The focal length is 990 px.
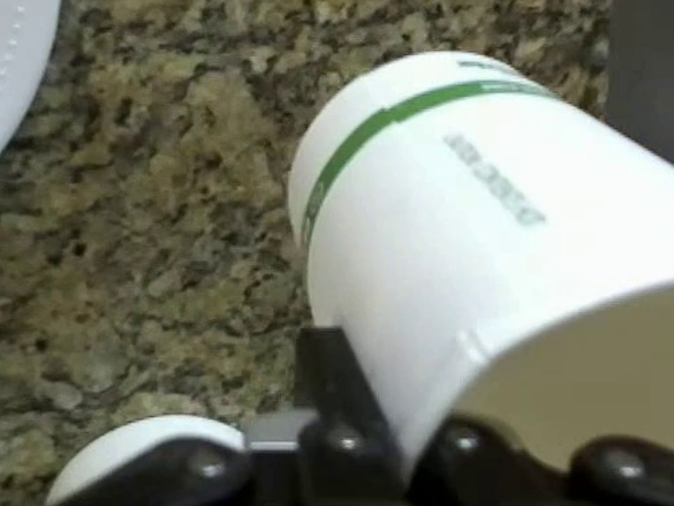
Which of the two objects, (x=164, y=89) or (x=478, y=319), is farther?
(x=164, y=89)

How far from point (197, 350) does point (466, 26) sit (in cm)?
14.6

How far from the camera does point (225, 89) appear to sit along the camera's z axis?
12.76 inches

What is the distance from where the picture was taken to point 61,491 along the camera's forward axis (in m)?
0.346

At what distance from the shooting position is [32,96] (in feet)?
0.980

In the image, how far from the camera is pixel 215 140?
32.9 cm

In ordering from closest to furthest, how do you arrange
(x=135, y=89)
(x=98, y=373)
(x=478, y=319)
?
(x=478, y=319) < (x=135, y=89) < (x=98, y=373)

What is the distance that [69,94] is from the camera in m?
0.303

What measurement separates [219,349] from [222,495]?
0.816ft

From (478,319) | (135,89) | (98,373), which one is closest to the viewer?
(478,319)

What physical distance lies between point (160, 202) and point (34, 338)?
6.5 cm

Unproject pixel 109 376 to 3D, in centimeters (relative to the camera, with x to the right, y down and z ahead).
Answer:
(-8.2, 4.5, 34.9)

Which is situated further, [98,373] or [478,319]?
[98,373]

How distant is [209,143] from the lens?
32.9cm

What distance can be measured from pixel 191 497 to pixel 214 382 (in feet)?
0.845

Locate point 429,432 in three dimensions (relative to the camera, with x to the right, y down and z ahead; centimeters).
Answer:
(1.2, 2.4, 13.3)

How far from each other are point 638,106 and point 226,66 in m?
0.351

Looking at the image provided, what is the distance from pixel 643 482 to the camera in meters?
0.124

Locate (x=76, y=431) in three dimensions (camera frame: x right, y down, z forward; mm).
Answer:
(-96, 66, 353)

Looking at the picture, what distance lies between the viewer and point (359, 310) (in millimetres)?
162

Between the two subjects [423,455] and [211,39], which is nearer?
[423,455]

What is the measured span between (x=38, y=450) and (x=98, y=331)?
53 mm

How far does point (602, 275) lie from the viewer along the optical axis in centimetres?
13.0
